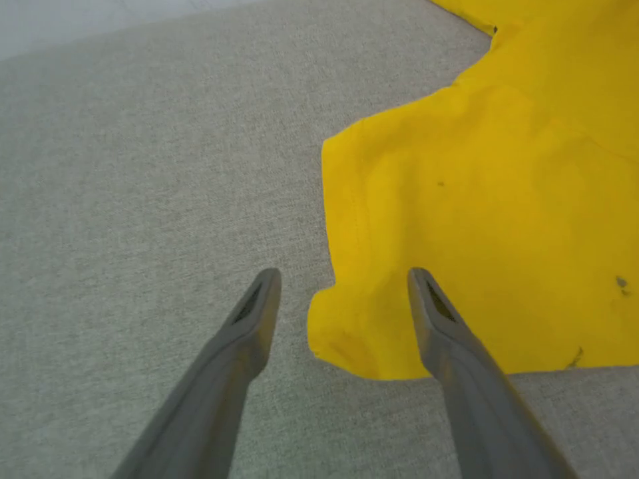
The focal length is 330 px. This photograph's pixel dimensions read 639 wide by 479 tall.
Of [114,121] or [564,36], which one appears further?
[114,121]

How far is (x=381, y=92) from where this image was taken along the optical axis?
0.582ft

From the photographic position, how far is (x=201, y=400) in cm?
6.5

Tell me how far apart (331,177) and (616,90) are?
0.521 feet

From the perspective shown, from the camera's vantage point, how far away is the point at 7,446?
12.9 cm

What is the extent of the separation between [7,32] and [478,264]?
1.582ft

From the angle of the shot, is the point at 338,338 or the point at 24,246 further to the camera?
the point at 24,246

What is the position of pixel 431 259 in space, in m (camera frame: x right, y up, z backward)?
(0.045, -0.008, -0.127)

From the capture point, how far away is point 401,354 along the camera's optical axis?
0.381 feet

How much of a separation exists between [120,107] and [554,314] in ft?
0.82

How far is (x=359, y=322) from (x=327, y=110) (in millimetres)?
116

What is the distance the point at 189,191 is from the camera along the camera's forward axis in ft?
0.54

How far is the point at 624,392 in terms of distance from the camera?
0.350 feet

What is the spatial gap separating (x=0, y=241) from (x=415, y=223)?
19.9 cm

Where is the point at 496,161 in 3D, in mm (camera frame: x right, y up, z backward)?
(80, 35, -139)

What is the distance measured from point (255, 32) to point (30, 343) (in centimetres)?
21.7

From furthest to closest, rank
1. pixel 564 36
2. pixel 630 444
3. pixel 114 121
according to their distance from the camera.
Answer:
pixel 114 121 > pixel 564 36 > pixel 630 444

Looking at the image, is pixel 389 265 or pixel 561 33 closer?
pixel 389 265

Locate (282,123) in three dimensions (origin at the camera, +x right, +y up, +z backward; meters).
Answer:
(-0.020, 0.062, -0.176)

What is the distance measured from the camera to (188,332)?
13.6cm

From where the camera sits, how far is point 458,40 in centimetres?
19.4

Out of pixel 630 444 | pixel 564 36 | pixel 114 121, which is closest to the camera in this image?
pixel 630 444

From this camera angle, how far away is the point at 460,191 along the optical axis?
0.449 ft
